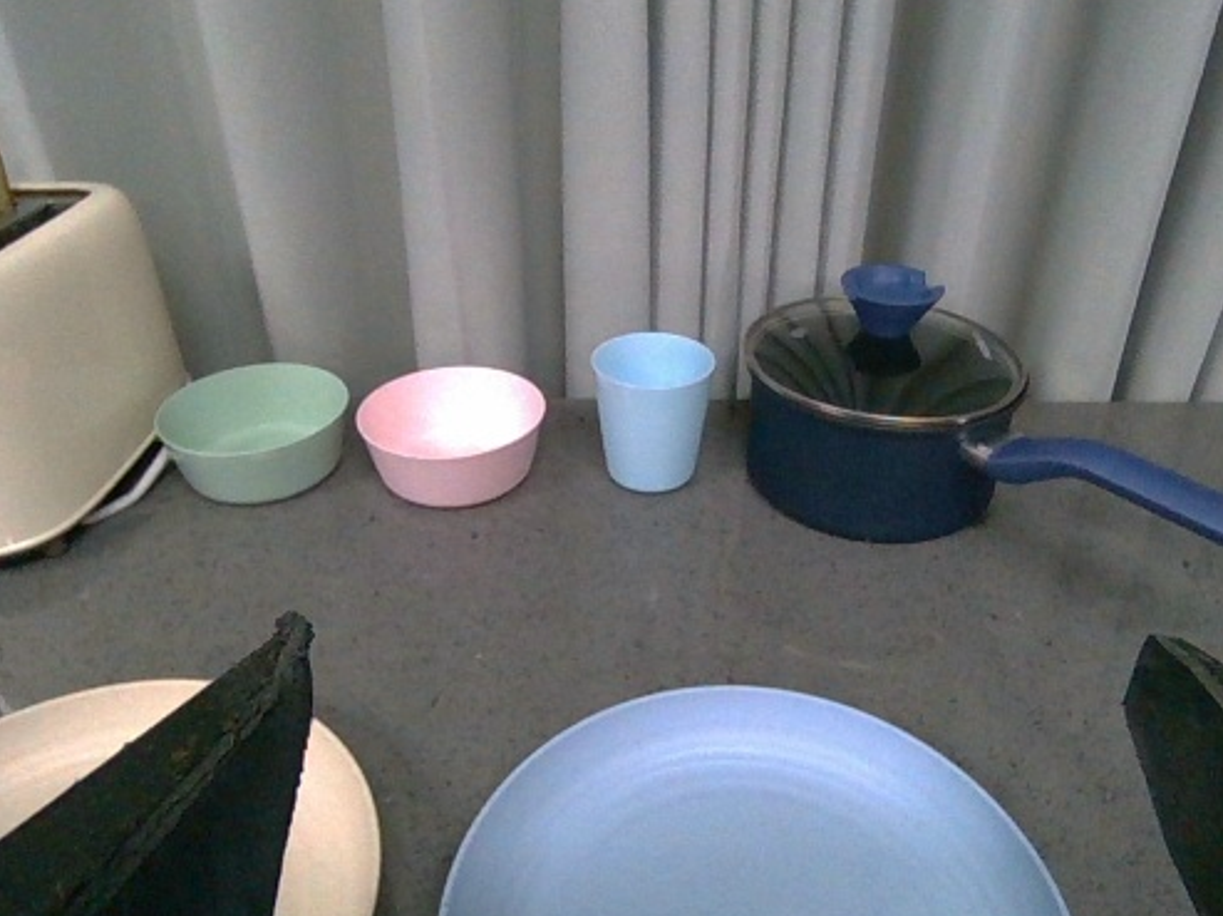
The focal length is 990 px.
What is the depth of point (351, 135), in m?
0.656
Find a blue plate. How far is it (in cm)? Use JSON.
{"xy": [757, 862], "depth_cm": 38.7}
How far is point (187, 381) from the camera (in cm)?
67.4
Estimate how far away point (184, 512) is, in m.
0.593
